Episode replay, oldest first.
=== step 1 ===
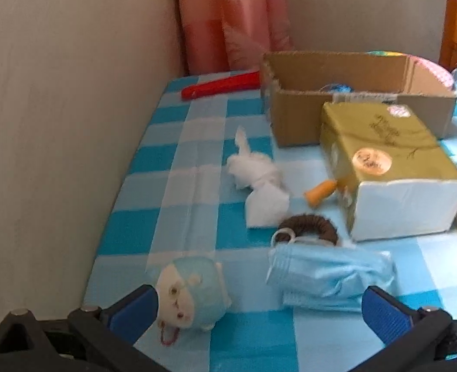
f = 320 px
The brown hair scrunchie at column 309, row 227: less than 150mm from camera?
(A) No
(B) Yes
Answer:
(A) No
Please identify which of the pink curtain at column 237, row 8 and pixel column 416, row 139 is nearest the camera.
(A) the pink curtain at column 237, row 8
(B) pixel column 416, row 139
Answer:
(B) pixel column 416, row 139
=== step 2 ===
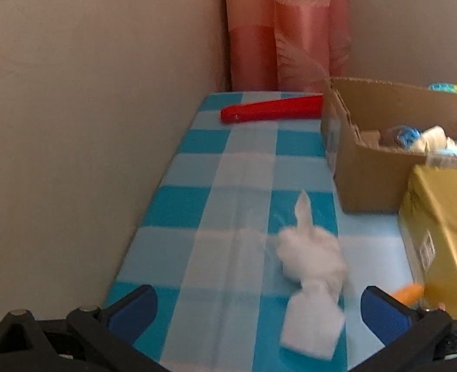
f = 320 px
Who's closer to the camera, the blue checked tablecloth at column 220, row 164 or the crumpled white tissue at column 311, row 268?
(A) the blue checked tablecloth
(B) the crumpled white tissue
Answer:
(B) the crumpled white tissue
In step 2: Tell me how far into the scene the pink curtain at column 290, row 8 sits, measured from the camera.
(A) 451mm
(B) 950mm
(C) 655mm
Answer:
(A) 451mm
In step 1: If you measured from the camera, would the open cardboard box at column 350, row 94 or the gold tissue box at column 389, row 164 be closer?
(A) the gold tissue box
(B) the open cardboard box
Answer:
(A) the gold tissue box
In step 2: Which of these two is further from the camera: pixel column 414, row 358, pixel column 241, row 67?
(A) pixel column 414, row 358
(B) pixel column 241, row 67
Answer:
(B) pixel column 241, row 67
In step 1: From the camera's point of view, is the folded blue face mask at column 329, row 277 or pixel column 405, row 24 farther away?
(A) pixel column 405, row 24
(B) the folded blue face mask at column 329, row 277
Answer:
(A) pixel column 405, row 24
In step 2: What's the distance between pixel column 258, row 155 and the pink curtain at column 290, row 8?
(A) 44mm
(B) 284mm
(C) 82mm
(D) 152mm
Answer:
(B) 284mm
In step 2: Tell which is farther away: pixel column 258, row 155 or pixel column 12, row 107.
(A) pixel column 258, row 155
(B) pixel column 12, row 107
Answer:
(A) pixel column 258, row 155
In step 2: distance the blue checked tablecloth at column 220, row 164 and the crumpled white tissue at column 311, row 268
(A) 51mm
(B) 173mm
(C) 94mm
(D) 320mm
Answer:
(B) 173mm
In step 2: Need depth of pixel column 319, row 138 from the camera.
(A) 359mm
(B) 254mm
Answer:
(A) 359mm
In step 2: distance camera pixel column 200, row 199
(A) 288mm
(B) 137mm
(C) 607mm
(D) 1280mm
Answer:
(A) 288mm
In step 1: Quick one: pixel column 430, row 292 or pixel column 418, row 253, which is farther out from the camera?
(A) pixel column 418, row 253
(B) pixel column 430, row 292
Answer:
(A) pixel column 418, row 253
